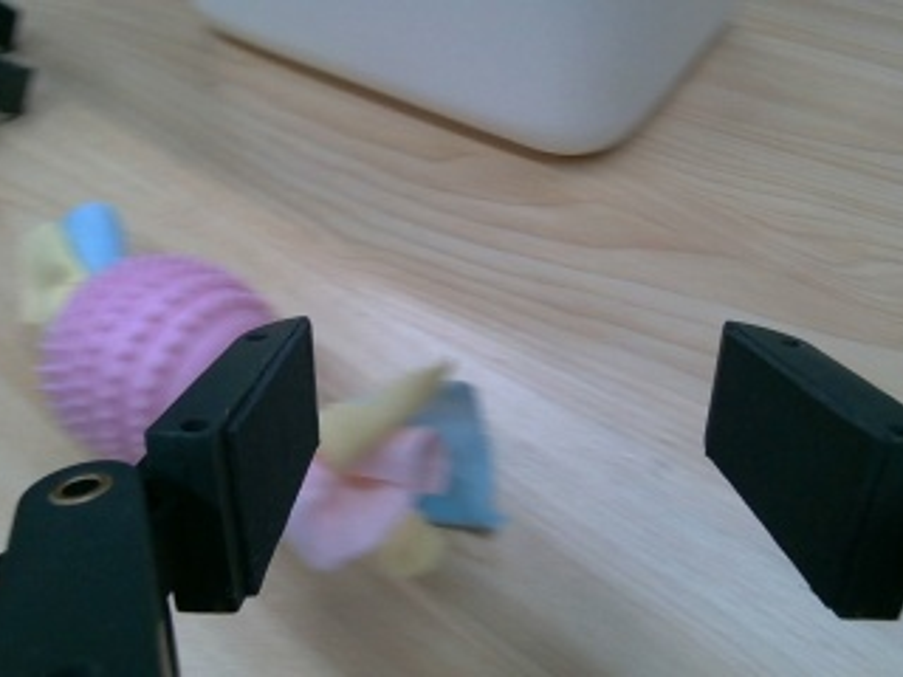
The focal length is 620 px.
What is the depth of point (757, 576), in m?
0.15
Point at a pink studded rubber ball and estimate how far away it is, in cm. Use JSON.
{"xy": [156, 314], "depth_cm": 14.0}
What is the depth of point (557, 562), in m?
0.15
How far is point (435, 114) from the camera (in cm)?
26.7
